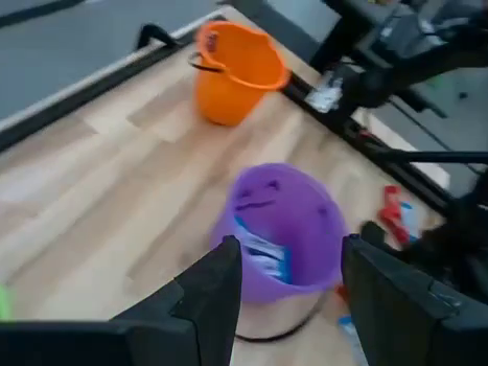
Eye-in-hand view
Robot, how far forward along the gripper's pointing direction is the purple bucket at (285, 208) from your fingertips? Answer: 39 cm along the approach axis.
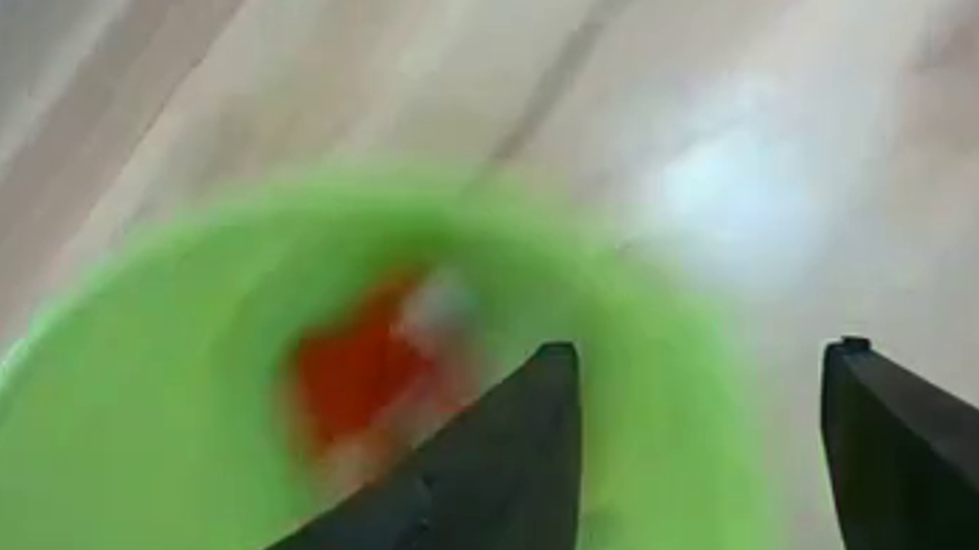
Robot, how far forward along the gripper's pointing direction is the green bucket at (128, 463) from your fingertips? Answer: 6 cm along the approach axis.
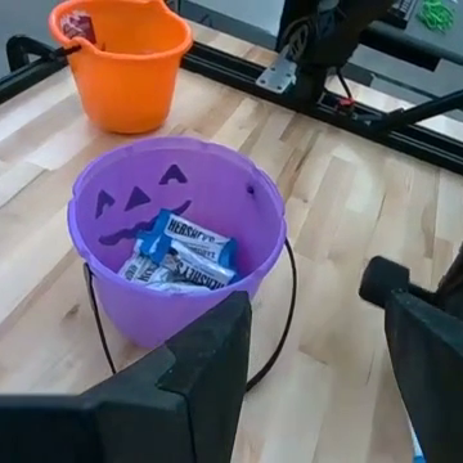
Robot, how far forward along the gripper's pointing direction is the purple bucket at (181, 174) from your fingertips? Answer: 32 cm along the approach axis.
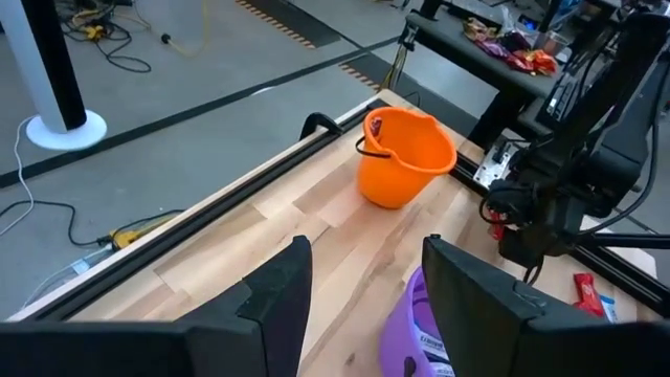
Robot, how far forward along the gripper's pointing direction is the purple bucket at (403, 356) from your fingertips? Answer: 18 cm along the approach axis.
